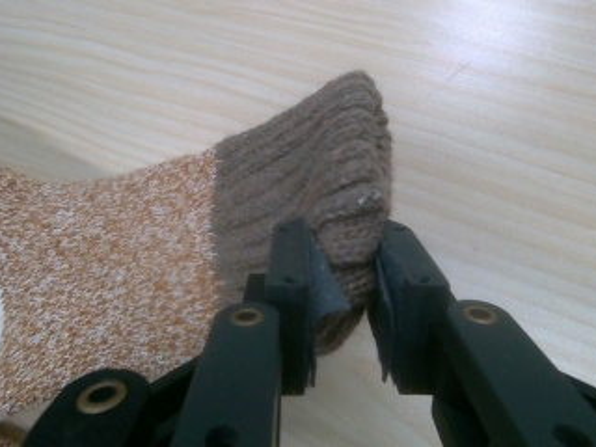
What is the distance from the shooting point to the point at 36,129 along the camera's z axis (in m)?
0.237

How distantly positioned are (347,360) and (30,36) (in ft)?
0.962

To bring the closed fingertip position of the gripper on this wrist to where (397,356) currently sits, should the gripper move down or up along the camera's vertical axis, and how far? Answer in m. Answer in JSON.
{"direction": "down", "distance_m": 0.019}

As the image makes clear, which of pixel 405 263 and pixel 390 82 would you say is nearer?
pixel 405 263

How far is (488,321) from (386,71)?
0.180 metres

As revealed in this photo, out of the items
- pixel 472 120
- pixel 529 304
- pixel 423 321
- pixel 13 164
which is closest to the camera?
pixel 423 321

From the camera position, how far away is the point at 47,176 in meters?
0.221

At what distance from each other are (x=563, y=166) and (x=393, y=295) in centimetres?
14.9

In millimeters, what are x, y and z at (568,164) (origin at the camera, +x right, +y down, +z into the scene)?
(123, -27, 182)

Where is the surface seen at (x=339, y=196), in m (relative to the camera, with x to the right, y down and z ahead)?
(0.010, -0.007, 0.099)

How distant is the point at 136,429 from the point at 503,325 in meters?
0.058

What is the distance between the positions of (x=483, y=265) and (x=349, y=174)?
9.9 centimetres

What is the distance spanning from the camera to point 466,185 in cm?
18.5

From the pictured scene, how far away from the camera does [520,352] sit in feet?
0.196

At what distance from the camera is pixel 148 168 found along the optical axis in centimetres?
20.8

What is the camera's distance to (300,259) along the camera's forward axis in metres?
0.084

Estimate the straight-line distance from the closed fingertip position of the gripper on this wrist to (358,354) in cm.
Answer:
7.0

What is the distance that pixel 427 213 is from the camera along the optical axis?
0.182 meters

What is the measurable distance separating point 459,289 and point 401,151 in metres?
0.071

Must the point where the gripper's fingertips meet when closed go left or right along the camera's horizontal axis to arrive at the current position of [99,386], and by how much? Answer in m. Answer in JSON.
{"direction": "left", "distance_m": 0.039}

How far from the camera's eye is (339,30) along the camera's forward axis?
9.26 inches

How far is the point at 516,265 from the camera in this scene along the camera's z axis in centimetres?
16.7

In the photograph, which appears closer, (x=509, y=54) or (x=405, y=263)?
(x=405, y=263)

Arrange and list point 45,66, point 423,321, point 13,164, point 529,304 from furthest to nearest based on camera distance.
1. point 45,66
2. point 13,164
3. point 529,304
4. point 423,321

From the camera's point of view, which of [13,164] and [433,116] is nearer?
[433,116]

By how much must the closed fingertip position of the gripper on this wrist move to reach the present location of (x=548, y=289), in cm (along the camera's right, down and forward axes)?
(9.1, 2.0, 4.9)

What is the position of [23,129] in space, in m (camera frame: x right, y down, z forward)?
(-0.162, -0.056, 0.238)
